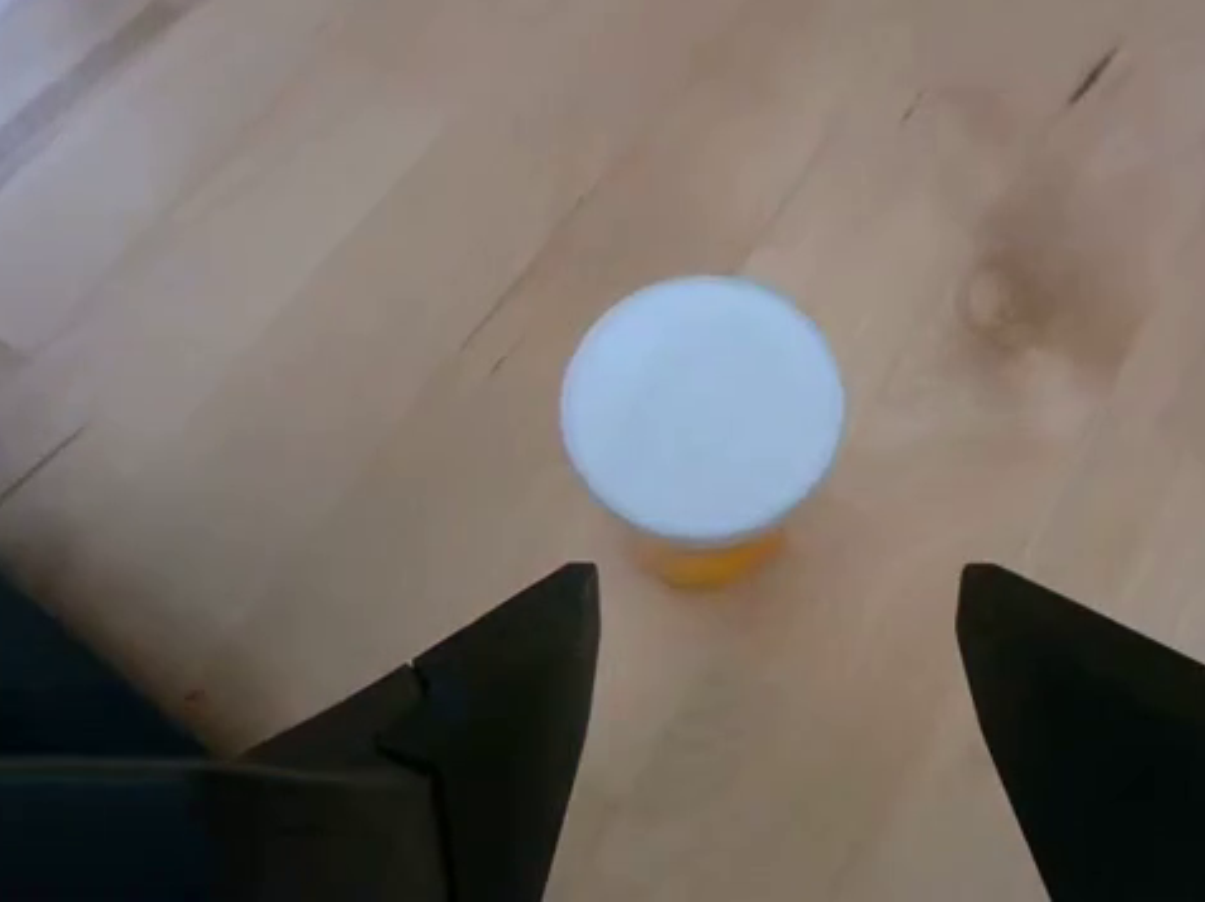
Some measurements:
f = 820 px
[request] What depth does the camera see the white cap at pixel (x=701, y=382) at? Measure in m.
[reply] 0.128 meters.
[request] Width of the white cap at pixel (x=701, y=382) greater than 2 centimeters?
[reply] Yes.
